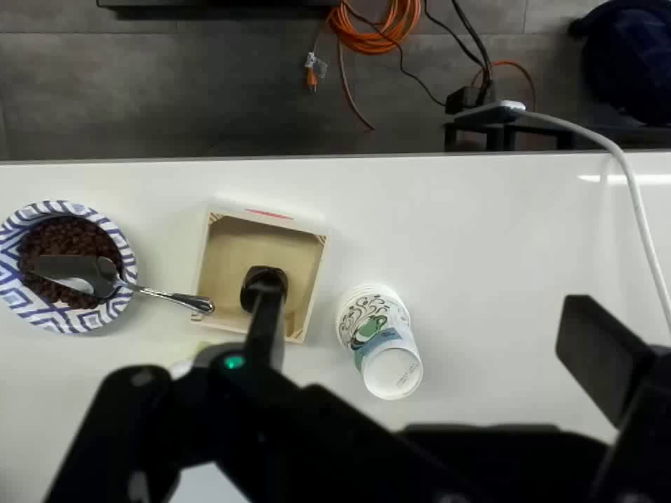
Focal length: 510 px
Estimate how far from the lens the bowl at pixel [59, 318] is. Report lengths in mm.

581mm

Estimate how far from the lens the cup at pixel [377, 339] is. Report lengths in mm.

515mm

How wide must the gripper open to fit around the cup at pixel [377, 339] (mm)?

71mm

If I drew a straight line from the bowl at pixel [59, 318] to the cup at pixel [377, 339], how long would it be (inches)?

14.1in

